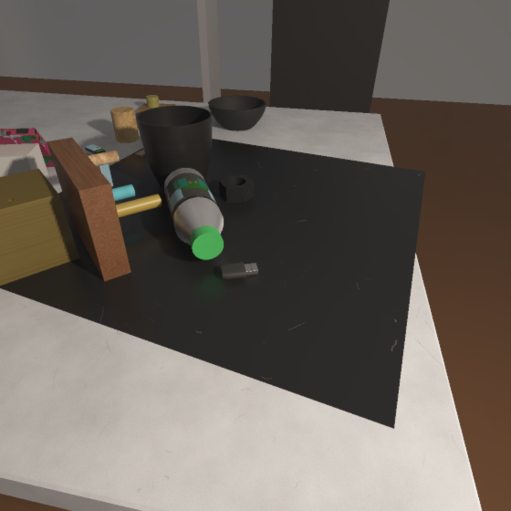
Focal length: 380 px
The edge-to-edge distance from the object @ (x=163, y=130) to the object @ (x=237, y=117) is 16.6 cm.
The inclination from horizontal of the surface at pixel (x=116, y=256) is 90 deg.
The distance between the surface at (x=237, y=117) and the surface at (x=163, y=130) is 26.5 cm.
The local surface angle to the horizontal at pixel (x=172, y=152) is 84 deg.
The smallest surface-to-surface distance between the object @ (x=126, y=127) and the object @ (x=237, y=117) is 13.2 cm.
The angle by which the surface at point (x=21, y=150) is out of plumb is 90 deg.
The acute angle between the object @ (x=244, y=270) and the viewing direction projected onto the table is 78 deg.
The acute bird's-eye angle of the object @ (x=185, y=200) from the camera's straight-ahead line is 18 deg.
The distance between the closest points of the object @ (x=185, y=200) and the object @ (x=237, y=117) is 26.2 cm.
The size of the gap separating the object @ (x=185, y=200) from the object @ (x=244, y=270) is 1.0 cm.
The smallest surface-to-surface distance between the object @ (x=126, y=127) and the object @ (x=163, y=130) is 15.0 cm.
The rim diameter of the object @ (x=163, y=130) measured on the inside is 8.8 cm.
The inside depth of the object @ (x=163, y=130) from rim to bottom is 8.6 cm.
